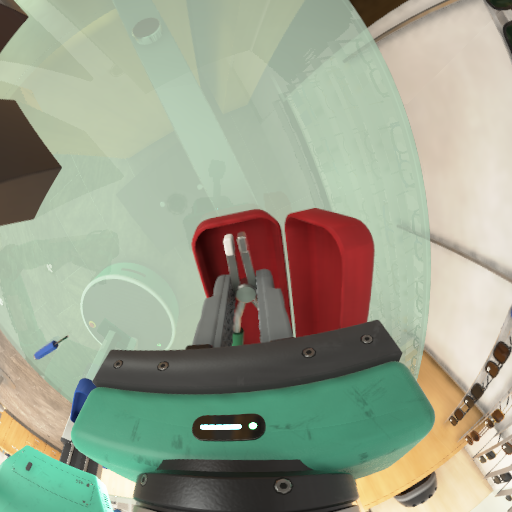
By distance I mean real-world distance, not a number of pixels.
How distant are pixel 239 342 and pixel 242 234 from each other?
90 millimetres

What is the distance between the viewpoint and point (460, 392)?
49.2 cm

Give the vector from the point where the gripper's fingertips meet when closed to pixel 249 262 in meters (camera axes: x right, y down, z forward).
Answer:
(0.003, -0.016, -0.015)

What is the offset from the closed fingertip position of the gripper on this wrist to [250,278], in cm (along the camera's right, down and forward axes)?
(0.4, -0.5, -1.1)

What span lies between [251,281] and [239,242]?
0.030 meters

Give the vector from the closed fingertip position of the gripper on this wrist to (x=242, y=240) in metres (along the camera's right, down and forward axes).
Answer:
(-0.001, -0.030, -0.024)

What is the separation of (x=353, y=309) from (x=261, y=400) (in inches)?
3.59

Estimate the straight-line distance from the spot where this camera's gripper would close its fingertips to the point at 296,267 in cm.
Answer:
4.6

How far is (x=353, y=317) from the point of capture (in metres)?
0.126

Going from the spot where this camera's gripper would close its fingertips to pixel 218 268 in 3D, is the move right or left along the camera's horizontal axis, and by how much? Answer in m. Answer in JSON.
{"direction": "left", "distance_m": 0.026}

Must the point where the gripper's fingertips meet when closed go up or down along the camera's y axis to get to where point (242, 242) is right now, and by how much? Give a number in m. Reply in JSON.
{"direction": "up", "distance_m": 0.029}

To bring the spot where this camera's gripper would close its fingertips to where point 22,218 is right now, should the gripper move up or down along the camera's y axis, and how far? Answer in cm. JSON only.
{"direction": "up", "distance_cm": 5.6}

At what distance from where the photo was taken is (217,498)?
2.3cm

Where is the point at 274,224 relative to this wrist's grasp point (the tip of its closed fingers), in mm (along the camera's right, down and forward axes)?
(22, -45, 10)

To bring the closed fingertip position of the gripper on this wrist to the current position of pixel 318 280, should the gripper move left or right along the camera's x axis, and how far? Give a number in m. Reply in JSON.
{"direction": "right", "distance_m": 0.062}

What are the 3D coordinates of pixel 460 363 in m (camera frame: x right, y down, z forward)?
(0.755, 0.397, 0.511)

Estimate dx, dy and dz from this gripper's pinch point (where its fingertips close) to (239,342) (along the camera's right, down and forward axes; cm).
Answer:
(-0.6, 5.0, 1.1)

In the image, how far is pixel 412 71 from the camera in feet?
0.946

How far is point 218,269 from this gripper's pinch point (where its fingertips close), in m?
0.048

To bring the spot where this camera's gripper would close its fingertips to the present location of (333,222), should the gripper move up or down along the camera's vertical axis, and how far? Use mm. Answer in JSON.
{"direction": "up", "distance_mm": 39}
